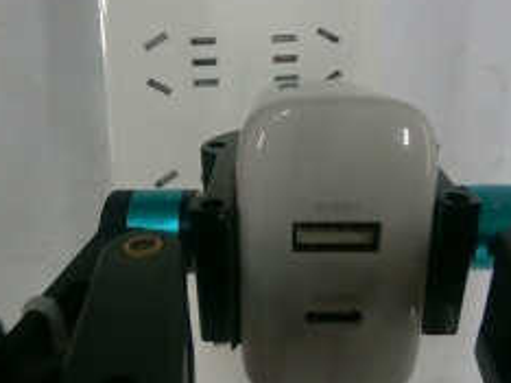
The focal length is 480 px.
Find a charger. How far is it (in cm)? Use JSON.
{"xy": [337, 252], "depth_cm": 7.7}
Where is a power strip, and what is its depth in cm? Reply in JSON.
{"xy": [241, 1], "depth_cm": 14.7}
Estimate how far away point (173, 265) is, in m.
0.07
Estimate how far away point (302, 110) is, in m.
0.07
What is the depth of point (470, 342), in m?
0.20
